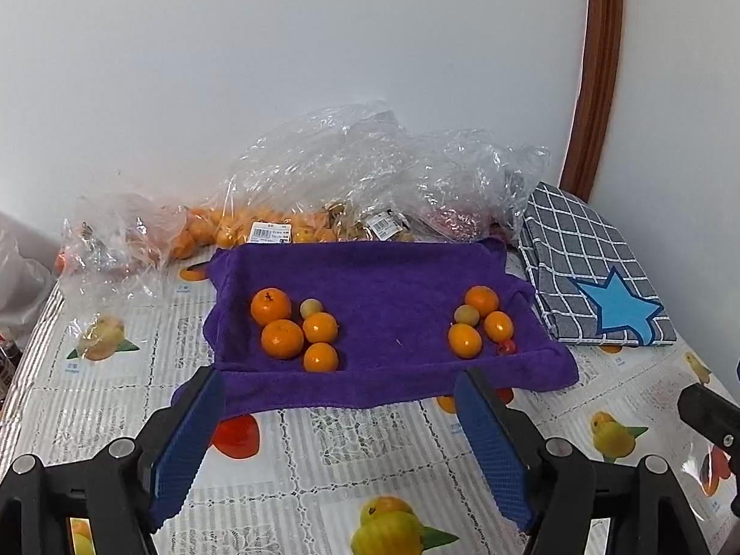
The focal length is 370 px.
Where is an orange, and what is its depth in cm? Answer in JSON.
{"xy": [280, 339], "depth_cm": 33.6}
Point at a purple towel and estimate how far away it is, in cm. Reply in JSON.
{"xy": [391, 295], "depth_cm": 43.6}
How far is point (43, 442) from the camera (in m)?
0.23
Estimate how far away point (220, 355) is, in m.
0.30
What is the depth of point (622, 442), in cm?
26.2
